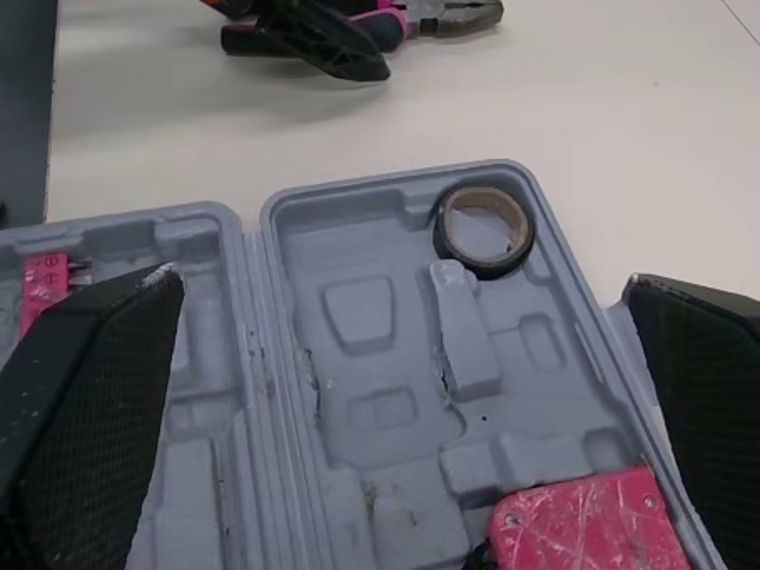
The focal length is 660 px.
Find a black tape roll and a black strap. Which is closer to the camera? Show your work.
Black tape roll: at (490, 268), depth ≈ 26.4 cm
Black strap: at (480, 565), depth ≈ 20.5 cm
Depths: 20.5 < 26.4
Closer to the camera: black strap
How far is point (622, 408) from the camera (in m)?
0.232
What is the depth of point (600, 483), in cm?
21.2
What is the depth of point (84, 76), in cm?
33.9
